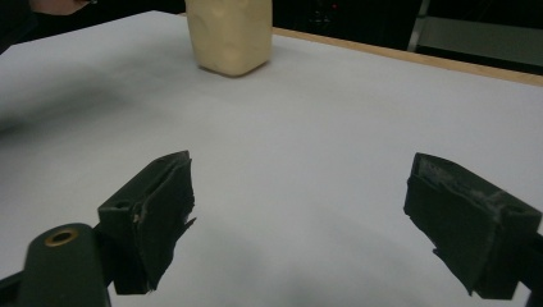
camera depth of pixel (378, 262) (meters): 0.16
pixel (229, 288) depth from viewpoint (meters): 0.15
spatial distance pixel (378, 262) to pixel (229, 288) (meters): 0.08
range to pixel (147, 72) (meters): 0.36
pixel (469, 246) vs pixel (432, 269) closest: pixel (469, 246)
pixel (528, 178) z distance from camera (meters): 0.21
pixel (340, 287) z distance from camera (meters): 0.15
